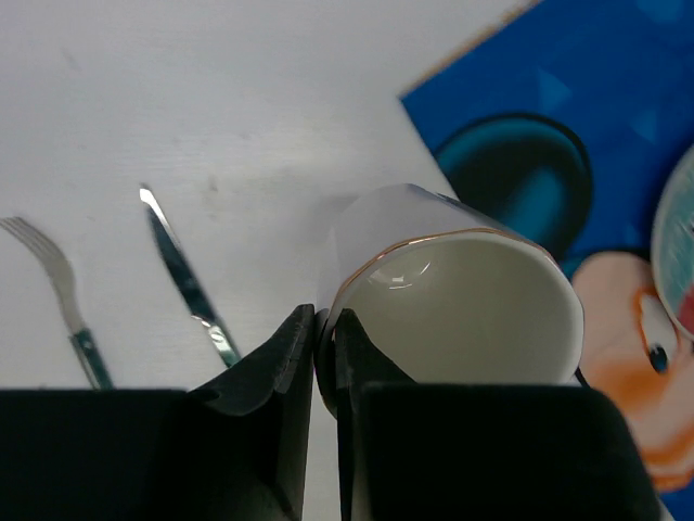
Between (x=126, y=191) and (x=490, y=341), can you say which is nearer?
(x=490, y=341)

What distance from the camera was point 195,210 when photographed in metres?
0.329

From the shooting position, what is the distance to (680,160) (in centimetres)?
36.3

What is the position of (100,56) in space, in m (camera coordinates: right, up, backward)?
(-0.175, 0.152, -0.302)

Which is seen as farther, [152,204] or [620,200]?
[620,200]

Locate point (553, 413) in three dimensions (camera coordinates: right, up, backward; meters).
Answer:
(0.016, -0.011, -0.033)

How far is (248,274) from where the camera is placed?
0.342 metres

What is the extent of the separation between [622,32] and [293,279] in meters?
0.333

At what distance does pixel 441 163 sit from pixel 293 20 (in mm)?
156

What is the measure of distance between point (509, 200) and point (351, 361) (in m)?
0.305

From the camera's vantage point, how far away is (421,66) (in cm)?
32.7

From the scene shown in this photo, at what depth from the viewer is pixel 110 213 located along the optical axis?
0.322 m

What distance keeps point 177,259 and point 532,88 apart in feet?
1.036

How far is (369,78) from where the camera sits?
0.324 metres

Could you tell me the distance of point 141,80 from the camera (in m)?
0.308

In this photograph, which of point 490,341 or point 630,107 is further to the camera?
point 630,107

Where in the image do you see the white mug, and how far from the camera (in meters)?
[455,304], 0.193 meters

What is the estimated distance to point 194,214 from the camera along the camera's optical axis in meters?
0.329
